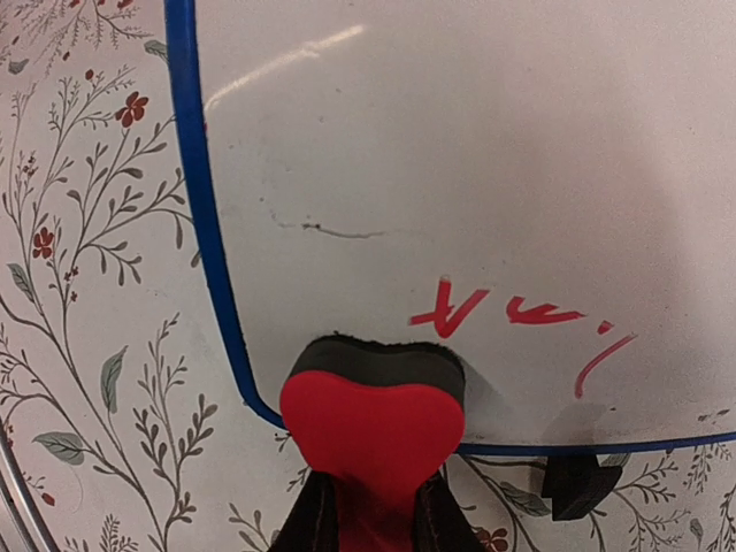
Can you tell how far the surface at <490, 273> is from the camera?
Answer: 76 mm or so.
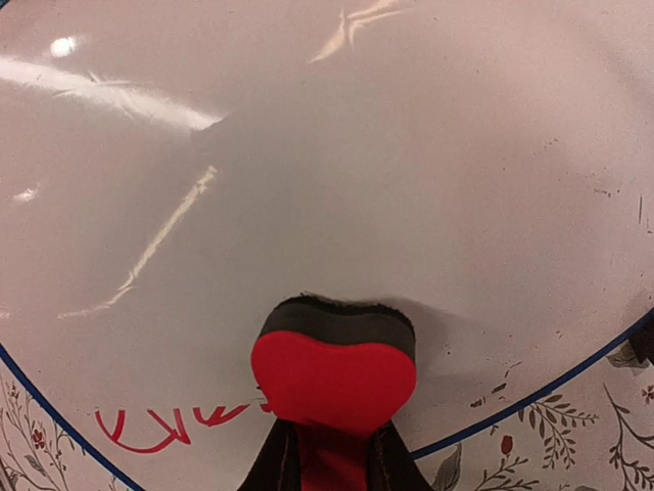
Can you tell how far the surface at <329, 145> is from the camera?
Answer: 80 mm or so.
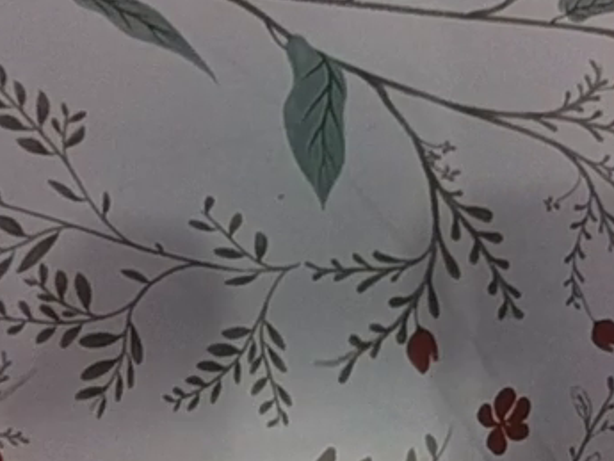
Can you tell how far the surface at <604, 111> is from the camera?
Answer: 158 mm or so.
